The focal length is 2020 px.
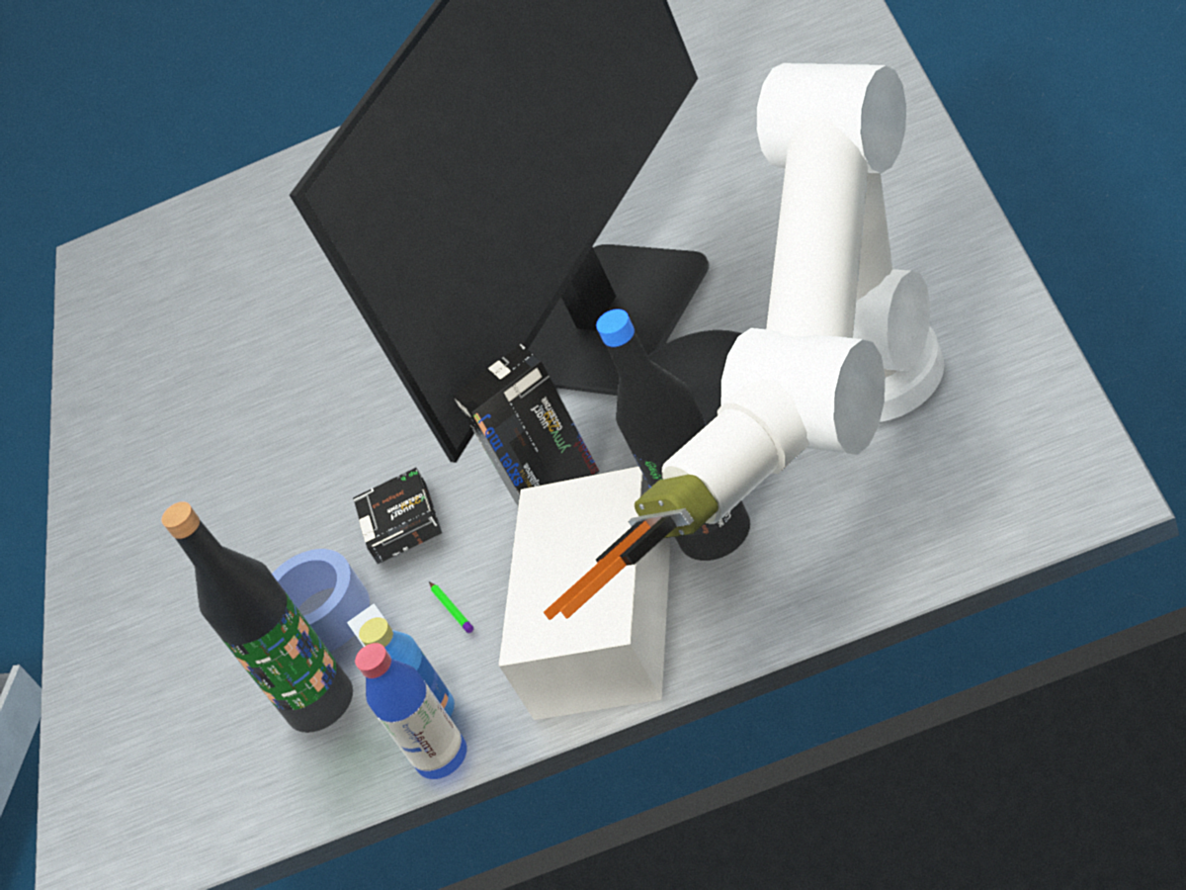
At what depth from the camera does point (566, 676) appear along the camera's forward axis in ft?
6.200

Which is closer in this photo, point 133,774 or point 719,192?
point 133,774

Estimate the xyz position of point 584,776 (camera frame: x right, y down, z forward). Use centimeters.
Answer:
(-1.2, 46.3, 282.9)

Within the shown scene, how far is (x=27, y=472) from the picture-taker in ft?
12.360

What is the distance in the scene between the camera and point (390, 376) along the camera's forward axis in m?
2.375

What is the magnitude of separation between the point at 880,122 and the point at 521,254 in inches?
16.95

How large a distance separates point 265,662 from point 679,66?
2.830 feet

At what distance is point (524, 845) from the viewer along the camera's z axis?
9.139 ft

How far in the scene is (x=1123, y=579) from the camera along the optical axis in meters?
2.730

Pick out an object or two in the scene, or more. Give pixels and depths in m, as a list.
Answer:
- box (524, 424): 2.055 m

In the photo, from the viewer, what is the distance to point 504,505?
2.160 m

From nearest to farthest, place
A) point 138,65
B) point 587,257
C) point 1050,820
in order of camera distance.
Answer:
1. point 1050,820
2. point 587,257
3. point 138,65

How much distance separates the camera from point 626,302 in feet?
7.540

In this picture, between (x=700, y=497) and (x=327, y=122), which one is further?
(x=327, y=122)

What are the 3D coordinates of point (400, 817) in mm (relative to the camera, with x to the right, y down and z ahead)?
(-183, 355, 1931)

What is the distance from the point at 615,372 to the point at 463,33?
1.390 ft

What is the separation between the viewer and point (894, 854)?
4.937 feet

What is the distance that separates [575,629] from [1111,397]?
1.345 m
